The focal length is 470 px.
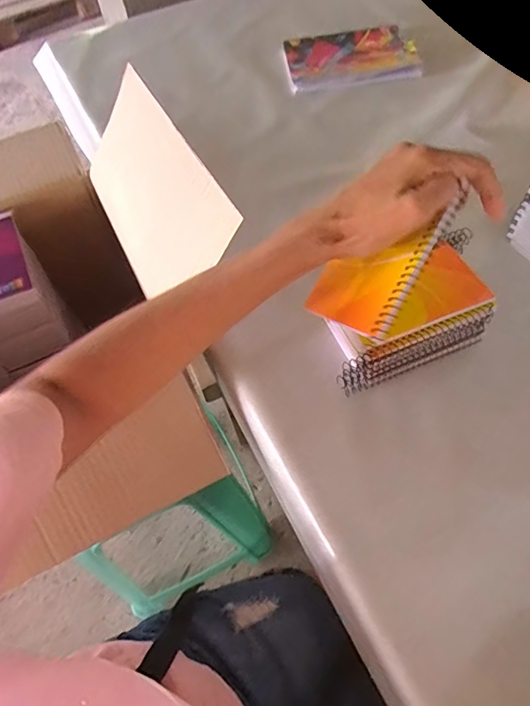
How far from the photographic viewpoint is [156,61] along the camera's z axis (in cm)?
73.4

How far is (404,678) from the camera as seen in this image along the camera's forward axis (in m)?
0.329

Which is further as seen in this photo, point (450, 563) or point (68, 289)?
point (68, 289)

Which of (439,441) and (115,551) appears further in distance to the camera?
(115,551)

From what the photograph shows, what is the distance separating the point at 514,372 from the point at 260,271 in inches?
10.81

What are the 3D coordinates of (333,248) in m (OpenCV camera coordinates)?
(0.047, -0.073, 0.322)

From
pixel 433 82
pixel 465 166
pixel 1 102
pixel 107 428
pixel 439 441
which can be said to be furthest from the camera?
pixel 1 102

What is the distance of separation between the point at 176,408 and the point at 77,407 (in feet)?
0.369

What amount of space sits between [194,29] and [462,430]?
777 millimetres

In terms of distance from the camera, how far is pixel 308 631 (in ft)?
1.639

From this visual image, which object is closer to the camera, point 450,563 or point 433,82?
point 450,563

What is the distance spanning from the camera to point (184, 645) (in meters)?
0.467

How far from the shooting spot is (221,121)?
641 mm

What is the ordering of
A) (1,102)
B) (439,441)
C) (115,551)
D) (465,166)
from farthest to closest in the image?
(1,102) > (115,551) > (439,441) > (465,166)

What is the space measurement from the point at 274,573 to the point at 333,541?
233mm

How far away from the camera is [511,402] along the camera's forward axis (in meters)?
0.419

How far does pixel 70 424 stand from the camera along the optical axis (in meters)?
0.333

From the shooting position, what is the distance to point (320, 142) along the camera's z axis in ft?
2.032

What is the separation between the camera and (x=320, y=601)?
52.8 cm

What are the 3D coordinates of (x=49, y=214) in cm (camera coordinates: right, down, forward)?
(-26.8, -17.2, 57.8)

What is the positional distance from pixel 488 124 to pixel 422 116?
8.6 cm

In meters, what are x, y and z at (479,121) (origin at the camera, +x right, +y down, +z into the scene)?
(0.286, -0.310, 0.622)

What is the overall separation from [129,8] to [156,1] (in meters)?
0.058
